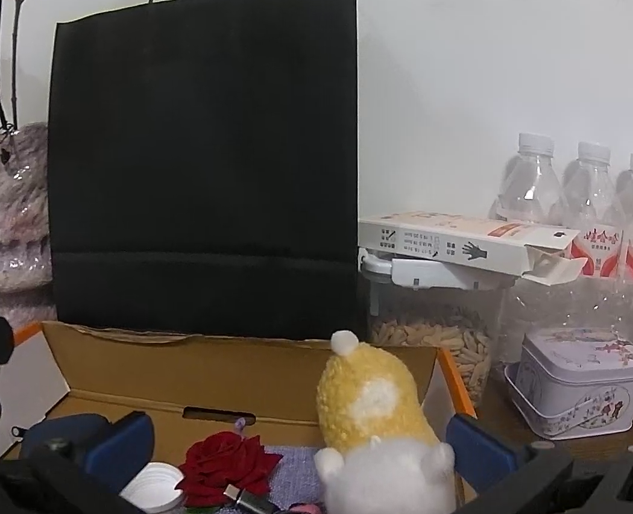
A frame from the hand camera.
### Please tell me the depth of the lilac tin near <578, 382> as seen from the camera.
About 0.276 m from the camera.

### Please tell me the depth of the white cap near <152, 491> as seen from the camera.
About 0.218 m from the camera.

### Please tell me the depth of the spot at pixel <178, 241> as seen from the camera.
About 0.315 m from the camera.

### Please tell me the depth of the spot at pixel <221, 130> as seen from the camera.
About 0.293 m from the camera.

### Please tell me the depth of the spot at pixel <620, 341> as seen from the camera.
About 0.314 m from the camera.

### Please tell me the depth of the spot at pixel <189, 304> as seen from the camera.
About 0.321 m from the camera.

